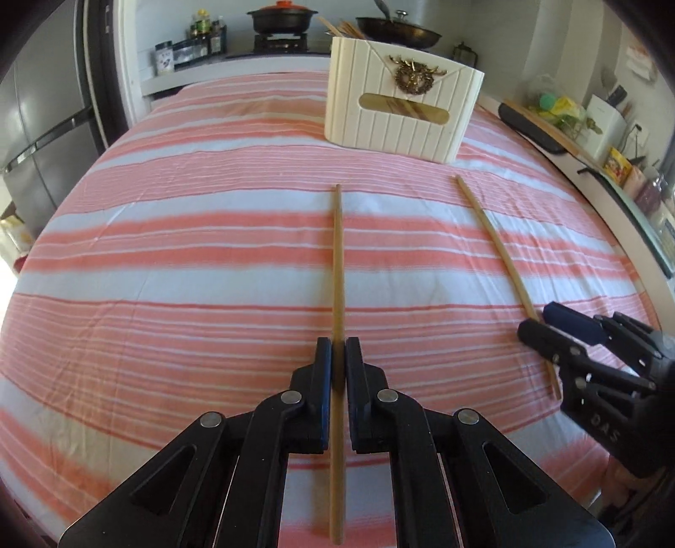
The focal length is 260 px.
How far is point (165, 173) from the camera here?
0.21 m

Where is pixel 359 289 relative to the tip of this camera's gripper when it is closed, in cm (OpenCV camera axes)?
(1.4, -2.8, 1.9)

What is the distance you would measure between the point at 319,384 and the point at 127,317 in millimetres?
126

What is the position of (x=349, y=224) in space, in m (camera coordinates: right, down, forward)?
(0.010, -0.038, 0.181)

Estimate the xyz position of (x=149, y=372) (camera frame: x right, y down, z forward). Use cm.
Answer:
(-9.7, 4.9, 10.4)

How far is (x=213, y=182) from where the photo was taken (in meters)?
0.20

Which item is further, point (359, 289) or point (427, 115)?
point (427, 115)

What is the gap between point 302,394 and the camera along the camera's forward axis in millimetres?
76

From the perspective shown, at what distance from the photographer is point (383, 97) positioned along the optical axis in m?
0.21

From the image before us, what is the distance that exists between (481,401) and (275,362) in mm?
110

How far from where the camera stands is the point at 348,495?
83 millimetres

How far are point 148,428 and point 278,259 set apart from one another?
0.405 feet

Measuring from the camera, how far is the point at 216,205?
0.18 meters

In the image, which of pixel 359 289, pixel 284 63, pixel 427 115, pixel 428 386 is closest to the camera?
pixel 428 386

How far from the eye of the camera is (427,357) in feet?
0.42

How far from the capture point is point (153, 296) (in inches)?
5.13

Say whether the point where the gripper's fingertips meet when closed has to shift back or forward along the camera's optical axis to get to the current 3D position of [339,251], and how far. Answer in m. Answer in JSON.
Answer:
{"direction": "forward", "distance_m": 0.032}

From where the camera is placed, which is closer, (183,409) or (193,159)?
(183,409)

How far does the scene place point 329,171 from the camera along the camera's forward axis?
22.0 centimetres

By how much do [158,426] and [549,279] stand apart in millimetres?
299

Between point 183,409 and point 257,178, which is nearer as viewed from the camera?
point 183,409

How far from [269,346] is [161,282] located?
0.08 m

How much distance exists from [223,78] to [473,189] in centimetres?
67.3

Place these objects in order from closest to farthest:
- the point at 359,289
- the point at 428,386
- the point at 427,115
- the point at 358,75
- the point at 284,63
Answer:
the point at 428,386
the point at 359,289
the point at 358,75
the point at 427,115
the point at 284,63

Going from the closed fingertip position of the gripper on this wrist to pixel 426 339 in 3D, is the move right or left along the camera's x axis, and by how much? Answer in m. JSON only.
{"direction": "right", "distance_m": 0.050}

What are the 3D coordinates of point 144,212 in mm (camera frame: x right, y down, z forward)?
(-161, -56, 173)

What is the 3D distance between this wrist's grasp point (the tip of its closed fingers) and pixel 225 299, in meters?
0.07
